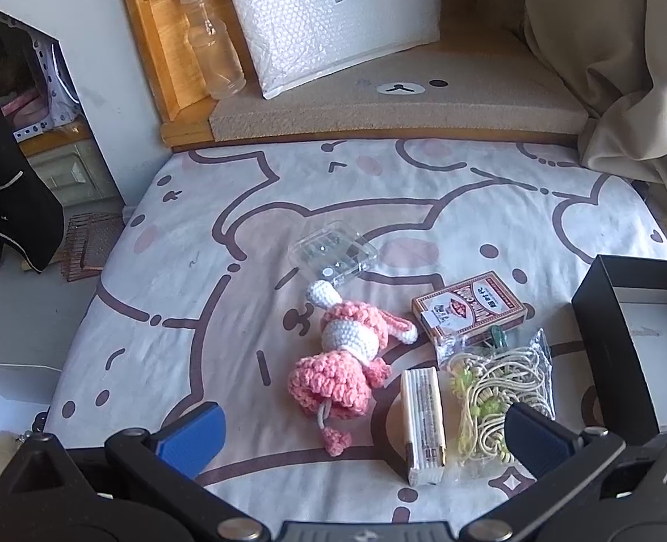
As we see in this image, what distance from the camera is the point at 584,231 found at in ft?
1.456

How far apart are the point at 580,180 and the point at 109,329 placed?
62.4 centimetres

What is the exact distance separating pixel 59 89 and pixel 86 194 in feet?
0.820

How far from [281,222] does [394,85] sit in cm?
27.9

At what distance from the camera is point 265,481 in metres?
0.294

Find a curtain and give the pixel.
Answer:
(621,36)

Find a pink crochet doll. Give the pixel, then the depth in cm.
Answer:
[346, 356], 31.0 cm

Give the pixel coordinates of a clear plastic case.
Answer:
(335,254)

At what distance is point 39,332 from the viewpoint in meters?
0.624

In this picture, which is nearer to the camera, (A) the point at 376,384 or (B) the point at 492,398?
(B) the point at 492,398

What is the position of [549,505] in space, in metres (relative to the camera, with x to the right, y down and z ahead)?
(0.037, 0.041, 0.059)

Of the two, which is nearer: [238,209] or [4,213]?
[238,209]

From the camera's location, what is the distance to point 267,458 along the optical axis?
30.6 cm

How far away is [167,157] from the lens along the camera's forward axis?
0.634m

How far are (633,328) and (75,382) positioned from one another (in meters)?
0.575

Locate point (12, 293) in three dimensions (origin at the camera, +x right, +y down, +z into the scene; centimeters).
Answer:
(-67.3, 2.9, 70.0)

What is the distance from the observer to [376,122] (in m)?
0.562

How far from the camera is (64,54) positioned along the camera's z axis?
48.4 cm

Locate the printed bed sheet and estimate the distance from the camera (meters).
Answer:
(252, 211), 0.504 meters

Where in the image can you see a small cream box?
(423, 424)

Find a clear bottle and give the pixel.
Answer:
(210, 44)

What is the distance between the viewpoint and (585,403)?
306 mm

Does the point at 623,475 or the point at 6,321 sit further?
the point at 6,321
